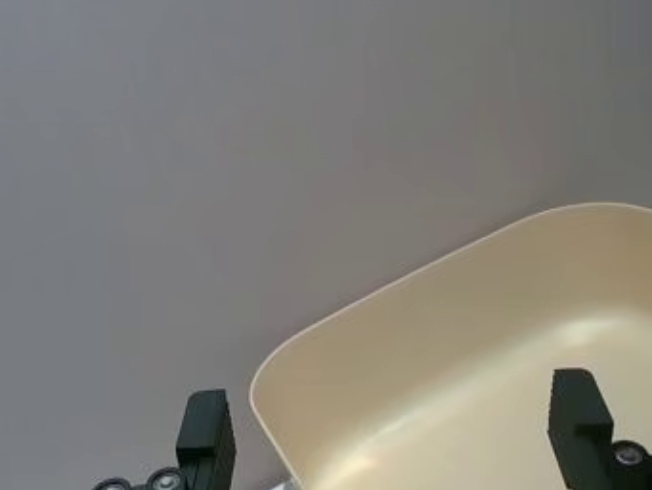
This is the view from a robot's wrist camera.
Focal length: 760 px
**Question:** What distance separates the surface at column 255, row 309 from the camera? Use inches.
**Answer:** 15.3 inches

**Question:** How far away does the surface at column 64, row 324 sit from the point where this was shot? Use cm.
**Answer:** 34.8 centimetres

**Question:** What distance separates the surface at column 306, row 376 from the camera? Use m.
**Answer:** 0.394 metres

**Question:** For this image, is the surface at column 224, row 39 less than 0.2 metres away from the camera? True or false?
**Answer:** false

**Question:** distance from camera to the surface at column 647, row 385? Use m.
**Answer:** 0.393 metres

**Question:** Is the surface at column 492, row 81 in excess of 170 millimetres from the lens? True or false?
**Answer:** true

